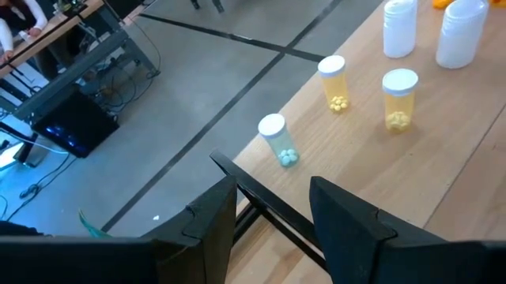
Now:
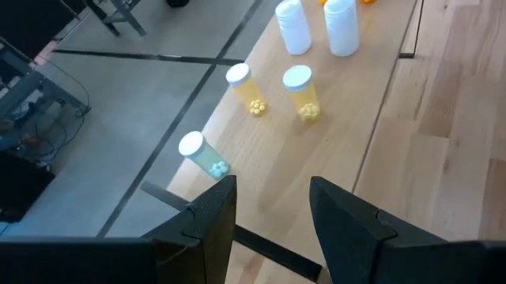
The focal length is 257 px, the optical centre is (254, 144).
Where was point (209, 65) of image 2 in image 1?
[277, 53]
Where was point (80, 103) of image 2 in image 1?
[152, 66]
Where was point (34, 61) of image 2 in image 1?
[123, 21]
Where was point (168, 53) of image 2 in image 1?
[240, 33]
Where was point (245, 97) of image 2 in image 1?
[329, 91]
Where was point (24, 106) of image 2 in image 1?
[107, 59]
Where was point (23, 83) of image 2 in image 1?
[111, 39]
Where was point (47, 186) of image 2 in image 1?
[111, 133]
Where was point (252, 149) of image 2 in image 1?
[325, 145]
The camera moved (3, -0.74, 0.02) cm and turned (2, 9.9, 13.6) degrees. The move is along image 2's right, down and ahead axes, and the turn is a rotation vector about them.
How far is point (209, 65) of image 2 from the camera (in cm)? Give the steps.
Same point in image 1: (277, 53)
Lens distortion: small
With the camera's turn undone = (277, 53) rotated by (-2, -9.9, -13.6) degrees = (212, 65)
Disparity in x = 212 − 209 = 3 px, too small to triangulate
Depth ≈ 218.1 cm
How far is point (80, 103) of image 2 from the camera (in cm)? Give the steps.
Same point in image 1: (152, 66)
Lens distortion: small
With the camera's turn undone = (152, 66) rotated by (-2, -9.9, -13.6) degrees = (81, 103)
Disparity in x = 81 − 80 = 1 px, too small to triangulate
Depth ≈ 255.8 cm
